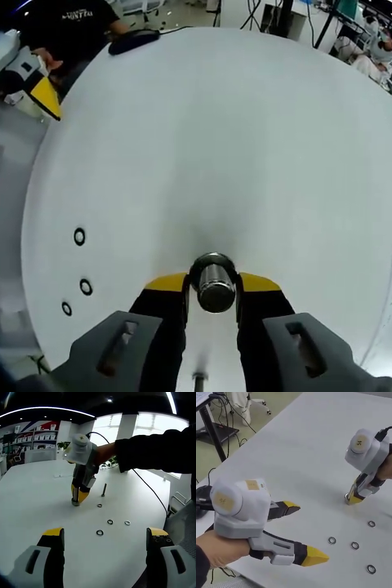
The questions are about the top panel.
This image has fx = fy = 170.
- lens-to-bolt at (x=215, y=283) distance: 79 millimetres
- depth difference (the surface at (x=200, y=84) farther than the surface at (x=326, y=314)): 77 millimetres
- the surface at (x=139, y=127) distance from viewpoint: 175 millimetres
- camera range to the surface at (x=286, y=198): 144 millimetres
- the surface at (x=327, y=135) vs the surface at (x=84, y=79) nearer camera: The surface at (x=327, y=135)
